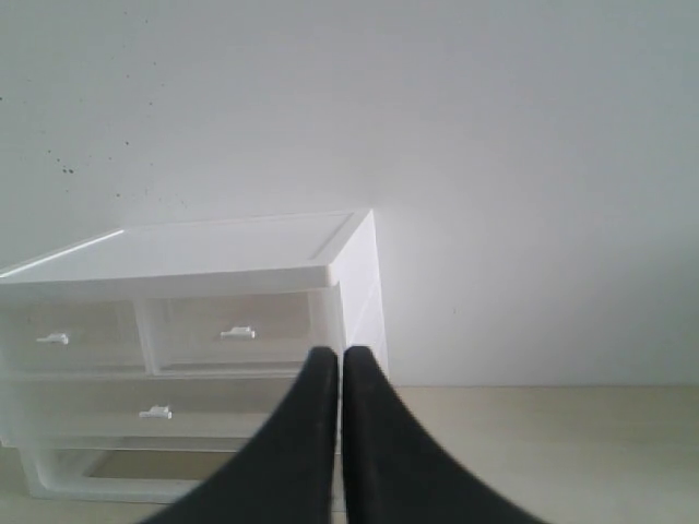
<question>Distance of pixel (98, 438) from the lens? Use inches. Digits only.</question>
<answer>20.4</answer>
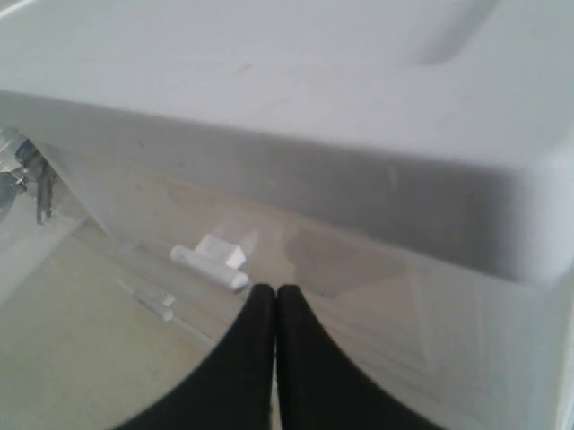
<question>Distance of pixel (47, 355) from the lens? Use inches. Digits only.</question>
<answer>15.2</answer>
